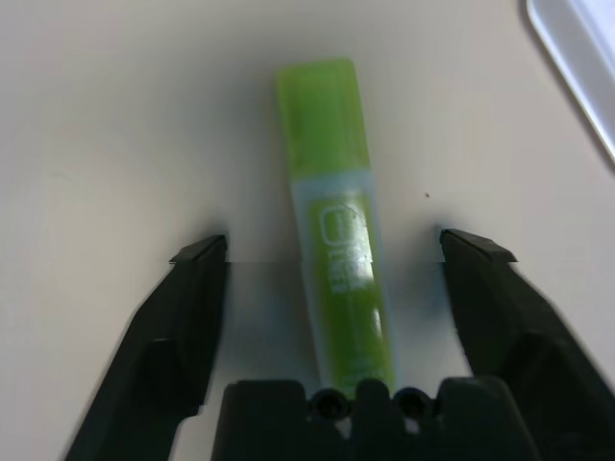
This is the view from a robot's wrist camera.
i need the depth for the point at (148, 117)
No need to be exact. 122 millimetres
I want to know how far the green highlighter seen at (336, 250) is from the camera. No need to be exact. 111 millimetres
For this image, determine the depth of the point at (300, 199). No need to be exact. 114 millimetres
